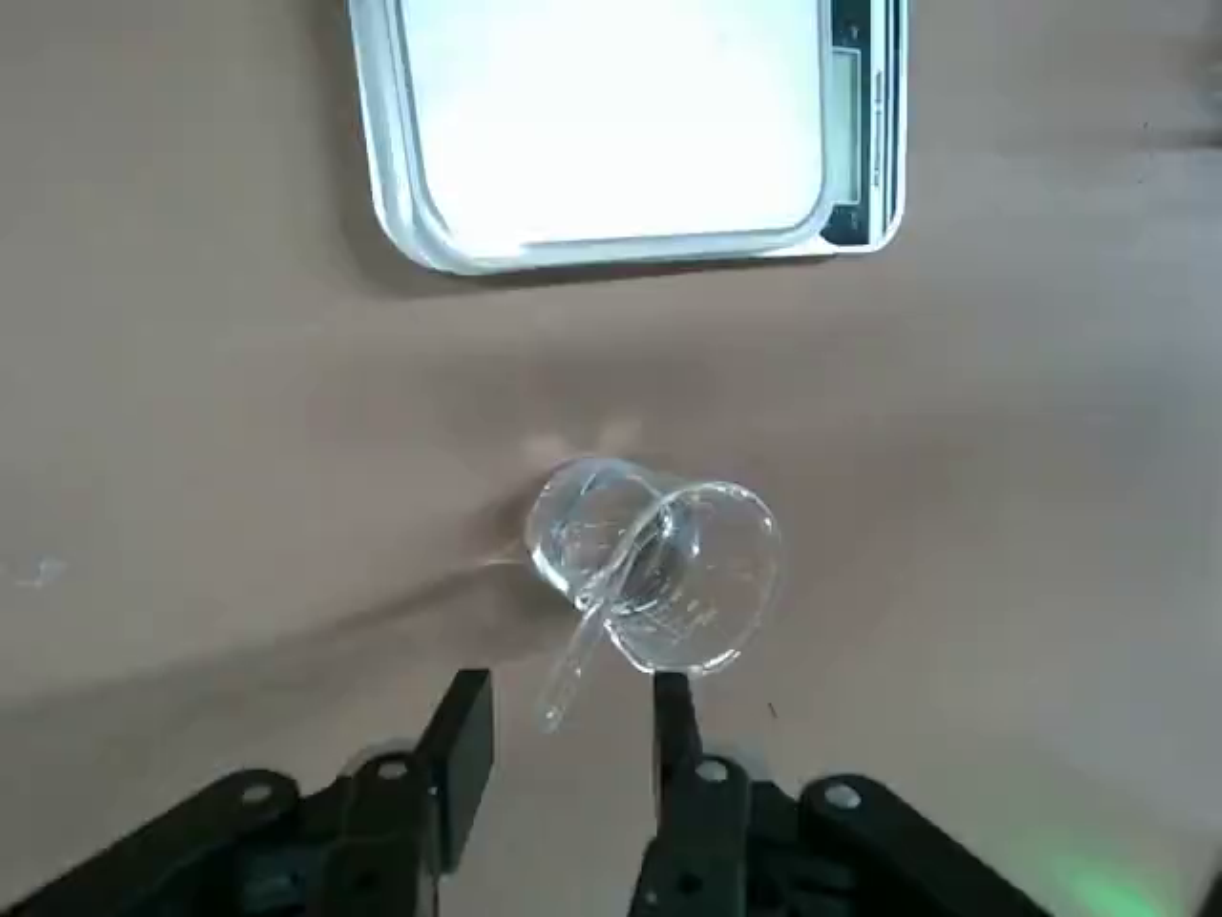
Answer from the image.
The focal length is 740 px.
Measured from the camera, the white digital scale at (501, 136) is 20.0 cm away.
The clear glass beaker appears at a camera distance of 25.1 cm.
